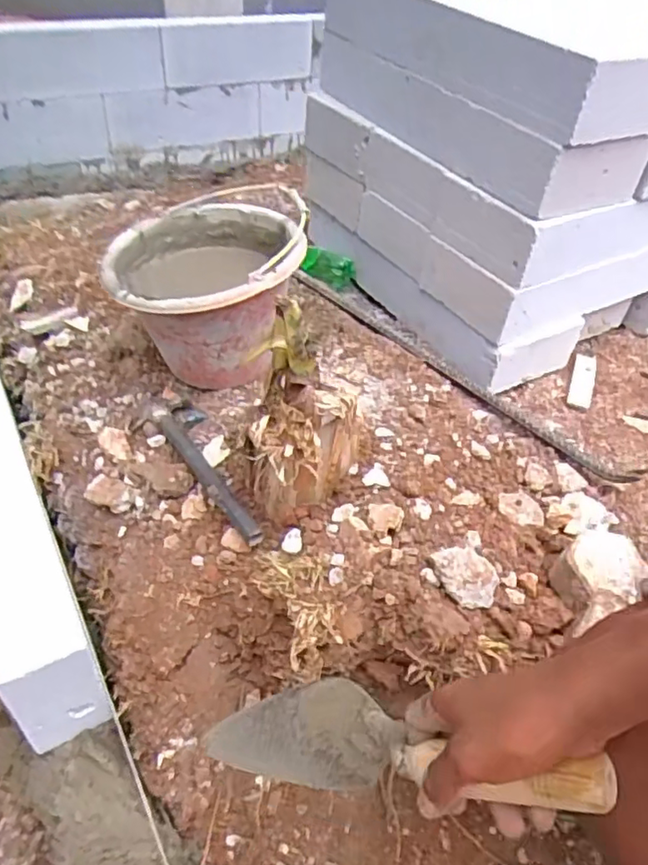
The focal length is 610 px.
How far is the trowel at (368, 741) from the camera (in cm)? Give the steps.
Endpoints: (204, 735), (616, 773)
Physical span ≈ 30.1 cm
Span in the image = √((616 - 204)² + (773 - 735)²) = 414 px
Depth = focal length × physical span / span in the image = 610 × 30.1 / 414 = 44.4 cm
